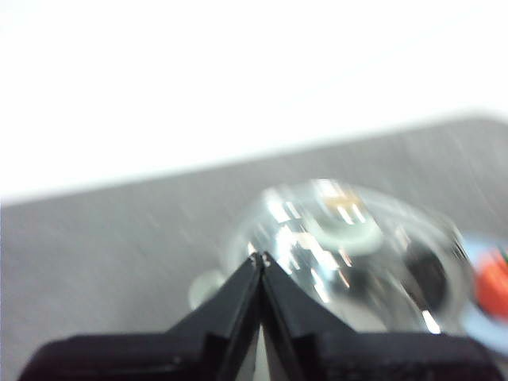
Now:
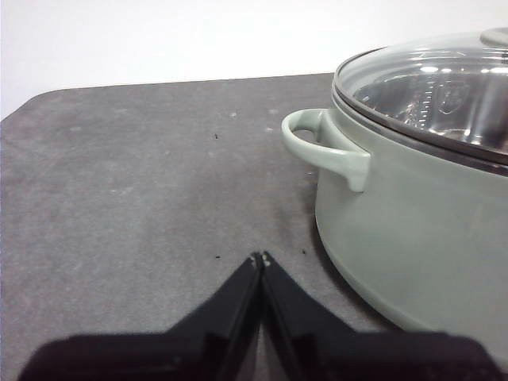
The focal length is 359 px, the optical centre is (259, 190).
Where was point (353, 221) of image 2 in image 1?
hidden
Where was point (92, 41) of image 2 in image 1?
[5, 157]
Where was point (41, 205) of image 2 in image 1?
out of view
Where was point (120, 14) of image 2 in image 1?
[31, 131]
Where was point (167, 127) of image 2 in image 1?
[91, 240]
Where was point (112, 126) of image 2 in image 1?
[37, 246]
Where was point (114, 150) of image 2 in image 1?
[45, 276]
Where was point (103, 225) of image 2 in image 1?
hidden
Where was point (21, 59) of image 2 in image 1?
out of view
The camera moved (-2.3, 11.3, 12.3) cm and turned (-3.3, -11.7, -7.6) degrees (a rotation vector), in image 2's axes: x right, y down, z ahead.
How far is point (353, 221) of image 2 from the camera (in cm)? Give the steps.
Match in image 1: hidden, so can't triangulate
Estimated depth ~ 21.8 cm
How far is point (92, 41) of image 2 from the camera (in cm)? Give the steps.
Match in image 1: (5, 157)
Lens distortion: small
Corrected for the turn = (5, 157) rotated by (3.3, 11.7, 7.6) degrees = (107, 115)
Disparity in y = 115 - 41 = 74 px
Pixels from centre = 115 - 190 = -75 px
Depth = (focal length * move down - pixels from centre * move ahead) / disparity = (359 * 11.3 - (-75) * 12.3) / 74 = (4056.7 - (-922.5)) / 74 = 4979.2 / 74 = 67.3 cm
